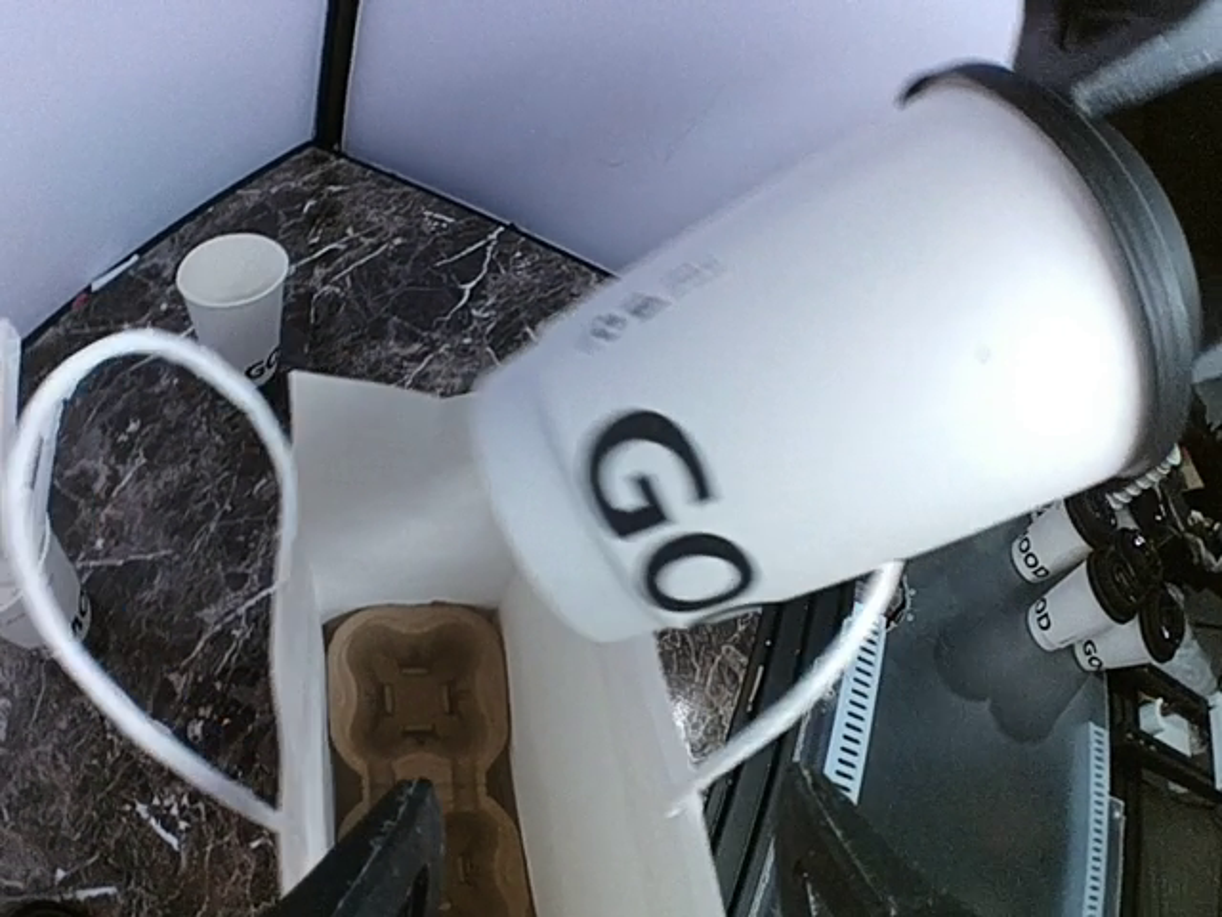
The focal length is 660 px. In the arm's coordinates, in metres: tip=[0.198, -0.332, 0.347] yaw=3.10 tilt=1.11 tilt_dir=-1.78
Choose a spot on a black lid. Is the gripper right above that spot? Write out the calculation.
Black lid: pixel (1075, 138)
Spot straight below the gripper: (438, 870)
Gap right in the picture: about 0.043 m
Gap up in the picture: about 0.067 m
Picture right, in the arm's axes = (cos(yaw), sin(yaw)) = (cos(3.10), sin(3.10)) = (-0.999, 0.042)
Picture up, in the arm's axes = (-sin(yaw), cos(yaw)) = (-0.042, -0.999)
Move = gap right * picture right + gap up * picture up = 0.043 * (-0.999, 0.042) + 0.067 * (-0.042, -0.999) = (-0.046, -0.065) m
New position = tip + move = (0.198, -0.332) + (-0.046, -0.065) = (0.152, -0.397) m
Distance to move = sqrt((-0.046)^2 + (-0.065)^2) = 0.080 m
Lined up (within 0.02 m)? 0.080 >= 0.02, so no
